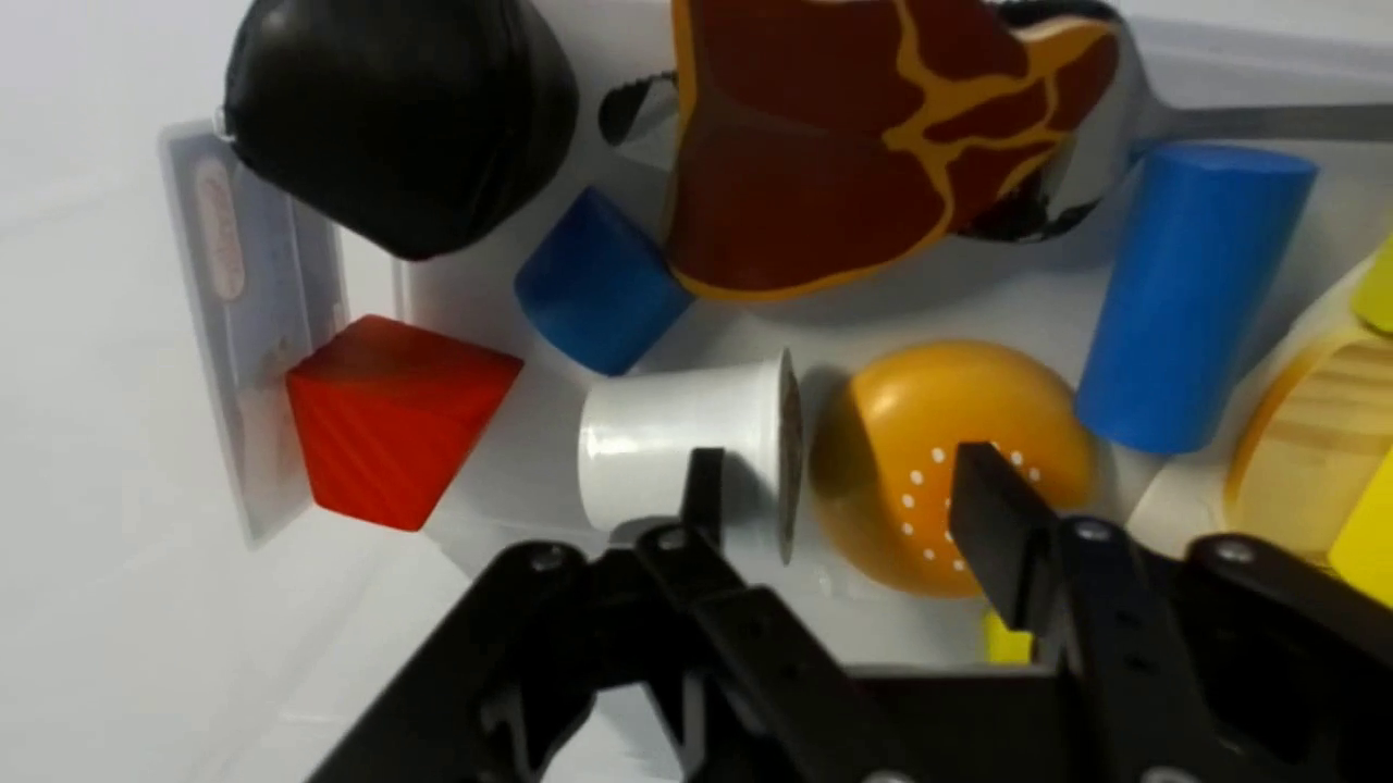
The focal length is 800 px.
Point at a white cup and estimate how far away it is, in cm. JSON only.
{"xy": [642, 447], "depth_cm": 16.9}
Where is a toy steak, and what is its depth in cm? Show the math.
Position in the image: (804, 162)
Edges: (677, 150), (1058, 150)
Size in pixels = 1058 - 677 = 381 px
Actual size: about 7.3 cm
Depth = focal length * actual size / size in pixels = 800 * 7.3 / 381 = 15.3 cm
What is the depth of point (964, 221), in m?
0.158
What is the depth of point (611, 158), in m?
0.181
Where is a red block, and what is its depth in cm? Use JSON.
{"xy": [397, 424], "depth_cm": 16.7}
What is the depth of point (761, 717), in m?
0.081
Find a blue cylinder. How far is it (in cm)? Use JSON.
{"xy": [1191, 298], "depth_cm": 15.5}
